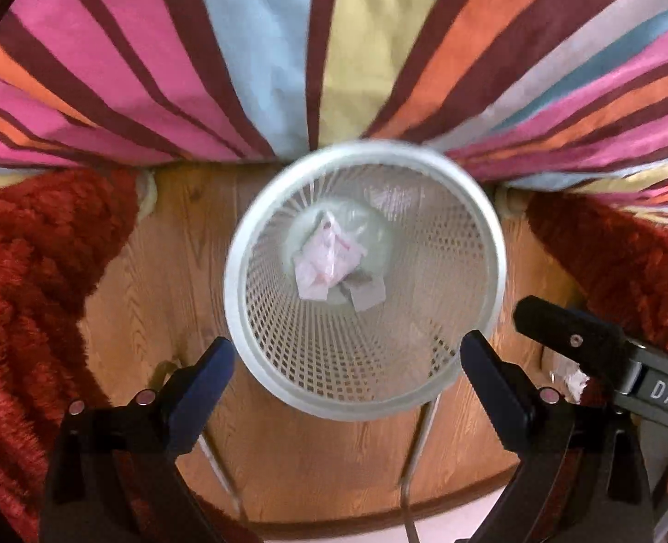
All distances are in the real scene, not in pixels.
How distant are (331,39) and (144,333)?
506 millimetres

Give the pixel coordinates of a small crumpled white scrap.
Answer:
(572, 378)

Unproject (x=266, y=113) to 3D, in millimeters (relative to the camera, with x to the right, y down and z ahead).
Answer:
(-34, -76, 120)

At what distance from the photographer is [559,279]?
0.52 m

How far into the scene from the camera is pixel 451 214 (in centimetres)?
25.2

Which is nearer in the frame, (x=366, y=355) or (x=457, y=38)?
(x=457, y=38)

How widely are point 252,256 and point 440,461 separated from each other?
28.69 inches

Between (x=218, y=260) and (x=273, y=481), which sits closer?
(x=218, y=260)

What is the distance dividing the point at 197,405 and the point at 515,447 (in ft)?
0.32

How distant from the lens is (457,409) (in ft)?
1.79

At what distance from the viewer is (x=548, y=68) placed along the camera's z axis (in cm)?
6.1

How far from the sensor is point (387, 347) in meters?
0.32

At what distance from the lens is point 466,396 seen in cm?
54.1

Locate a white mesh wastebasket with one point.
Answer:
[485,239]

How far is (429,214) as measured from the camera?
0.29 meters

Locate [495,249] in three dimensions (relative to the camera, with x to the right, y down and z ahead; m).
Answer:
(0.142, -0.019, 0.220)

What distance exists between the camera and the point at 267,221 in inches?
7.73

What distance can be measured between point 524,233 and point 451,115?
485mm

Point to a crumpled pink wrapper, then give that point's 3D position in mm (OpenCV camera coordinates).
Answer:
[323,263], at (-14, -11, 386)

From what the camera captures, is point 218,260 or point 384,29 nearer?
point 384,29
